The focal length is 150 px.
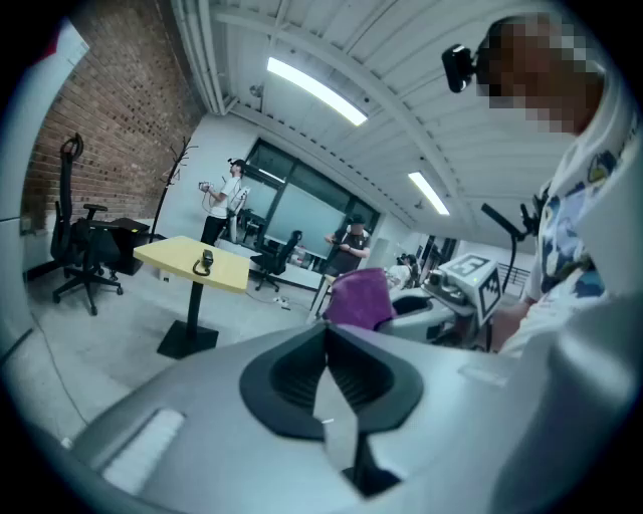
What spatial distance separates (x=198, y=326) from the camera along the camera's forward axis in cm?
102.4

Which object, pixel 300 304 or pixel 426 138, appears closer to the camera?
pixel 426 138

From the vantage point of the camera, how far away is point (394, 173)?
8.276 feet

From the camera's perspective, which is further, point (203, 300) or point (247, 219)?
point (247, 219)

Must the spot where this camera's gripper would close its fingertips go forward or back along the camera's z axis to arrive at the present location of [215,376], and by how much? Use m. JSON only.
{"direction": "back", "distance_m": 0.062}

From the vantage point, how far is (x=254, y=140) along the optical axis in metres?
2.326

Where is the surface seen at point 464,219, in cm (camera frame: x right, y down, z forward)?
(273.6, -62.4, 230.0)

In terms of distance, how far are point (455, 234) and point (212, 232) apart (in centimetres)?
544.7

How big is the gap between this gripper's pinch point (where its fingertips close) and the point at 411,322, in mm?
93

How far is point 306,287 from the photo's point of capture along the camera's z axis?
3.441 m

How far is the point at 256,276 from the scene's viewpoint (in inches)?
111.62

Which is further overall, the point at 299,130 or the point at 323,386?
the point at 299,130

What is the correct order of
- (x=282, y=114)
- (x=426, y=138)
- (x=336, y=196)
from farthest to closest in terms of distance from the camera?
(x=336, y=196), (x=282, y=114), (x=426, y=138)

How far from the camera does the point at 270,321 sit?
1.682 meters

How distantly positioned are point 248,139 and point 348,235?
8.442 ft

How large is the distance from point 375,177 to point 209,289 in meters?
3.567

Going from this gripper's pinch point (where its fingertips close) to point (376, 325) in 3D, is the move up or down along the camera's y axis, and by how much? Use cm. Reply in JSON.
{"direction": "down", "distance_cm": 2.6}

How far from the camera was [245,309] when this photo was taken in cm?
168.3

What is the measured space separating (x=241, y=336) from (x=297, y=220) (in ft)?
8.336

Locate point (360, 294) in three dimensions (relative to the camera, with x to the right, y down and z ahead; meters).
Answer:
(0.037, 0.045, 0.150)

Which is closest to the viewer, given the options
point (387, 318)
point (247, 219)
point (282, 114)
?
point (387, 318)

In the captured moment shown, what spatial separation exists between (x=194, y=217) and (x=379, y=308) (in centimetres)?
319.9

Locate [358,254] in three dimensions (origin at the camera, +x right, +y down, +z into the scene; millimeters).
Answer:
(447, 42, 1964)

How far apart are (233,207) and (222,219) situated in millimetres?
227

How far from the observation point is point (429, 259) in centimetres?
506.1

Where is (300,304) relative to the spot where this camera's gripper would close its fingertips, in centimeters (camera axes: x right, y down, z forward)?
(-40.9, 86.9, 240.1)

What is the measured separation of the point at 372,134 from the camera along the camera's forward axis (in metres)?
1.856
